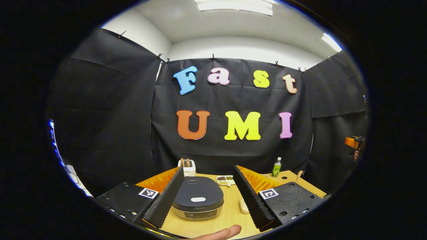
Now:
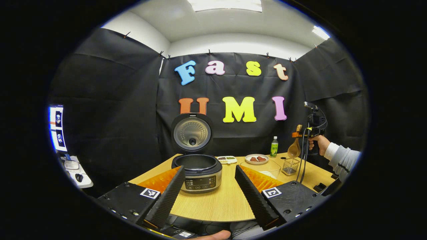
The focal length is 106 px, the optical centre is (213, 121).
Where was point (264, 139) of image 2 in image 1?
[266, 158]
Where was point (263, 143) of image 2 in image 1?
[265, 162]
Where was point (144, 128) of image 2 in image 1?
[138, 142]
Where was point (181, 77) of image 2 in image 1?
[180, 85]
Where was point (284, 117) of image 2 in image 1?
[289, 135]
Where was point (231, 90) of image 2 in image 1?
[235, 104]
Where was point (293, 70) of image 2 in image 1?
[302, 81]
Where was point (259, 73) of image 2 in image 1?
[266, 84]
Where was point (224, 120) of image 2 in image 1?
[225, 137]
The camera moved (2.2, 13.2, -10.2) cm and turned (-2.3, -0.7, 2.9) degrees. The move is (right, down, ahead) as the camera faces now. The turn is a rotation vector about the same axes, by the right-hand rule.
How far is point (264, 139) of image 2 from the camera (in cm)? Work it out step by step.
In image 1: (266, 158)
Lens distortion: too large to triangulate
Estimated depth ≈ 100.0 cm
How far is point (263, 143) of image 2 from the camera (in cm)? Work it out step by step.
In image 1: (265, 162)
Lens distortion: too large to triangulate
Estimated depth ≈ 100.1 cm
